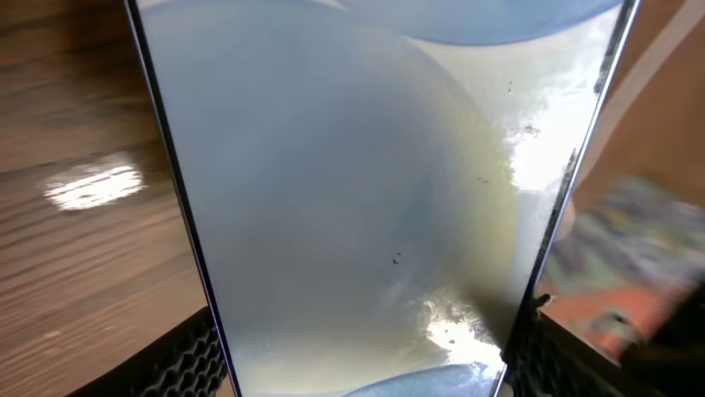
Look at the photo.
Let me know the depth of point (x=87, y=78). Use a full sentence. The camera is separated from point (x=87, y=78) by 9.6 cm.
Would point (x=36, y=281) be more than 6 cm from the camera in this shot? yes
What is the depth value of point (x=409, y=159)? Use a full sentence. The distance between the lens and point (x=409, y=159) is 6.8 cm.
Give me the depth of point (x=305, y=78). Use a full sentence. The distance from the camera to point (x=305, y=78) comes out to 6.2 cm.
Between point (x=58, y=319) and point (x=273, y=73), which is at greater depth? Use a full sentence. Ranking point (x=58, y=319) and point (x=273, y=73) by depth, the farther comes out as point (x=58, y=319).
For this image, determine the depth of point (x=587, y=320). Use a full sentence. Point (x=587, y=320) appears at a camera distance of 103.7 cm.
